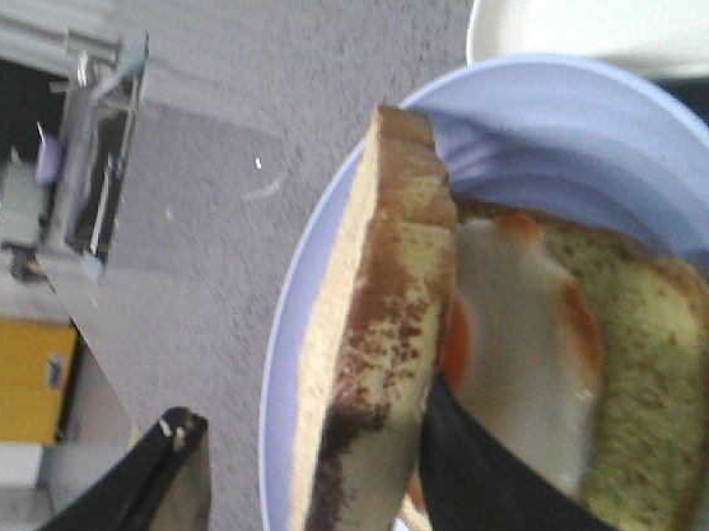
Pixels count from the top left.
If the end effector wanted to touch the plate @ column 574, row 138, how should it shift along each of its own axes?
8.0 cm to the right, 4.4 cm up, 9.7 cm forward
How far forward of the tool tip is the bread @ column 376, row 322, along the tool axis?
0.5 cm
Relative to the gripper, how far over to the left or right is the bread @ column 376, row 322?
1.1 cm to the right
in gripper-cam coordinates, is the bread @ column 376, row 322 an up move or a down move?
up
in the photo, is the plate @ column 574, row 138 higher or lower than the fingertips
higher
